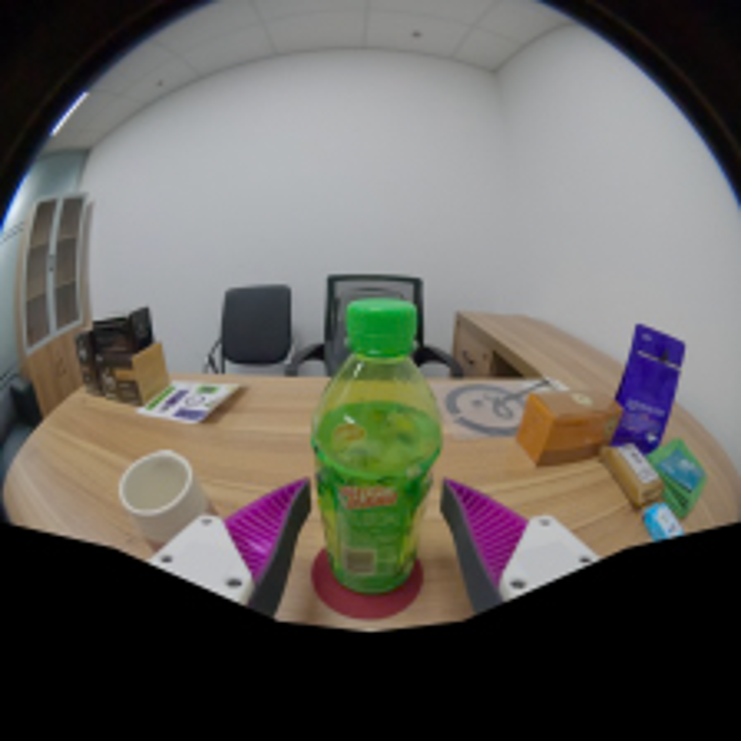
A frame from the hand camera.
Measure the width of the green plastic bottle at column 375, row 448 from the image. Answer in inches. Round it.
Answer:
Around 2in, I'd say.
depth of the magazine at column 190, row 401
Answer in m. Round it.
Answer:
Depth: 0.43m.
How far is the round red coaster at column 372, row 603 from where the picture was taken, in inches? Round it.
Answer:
6in from the camera.
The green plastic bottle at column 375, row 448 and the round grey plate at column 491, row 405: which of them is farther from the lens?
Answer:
Farther: the round grey plate
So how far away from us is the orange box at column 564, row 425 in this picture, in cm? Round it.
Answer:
I'd say 28cm.
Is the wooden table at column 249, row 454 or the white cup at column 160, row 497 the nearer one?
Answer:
The white cup, I think.
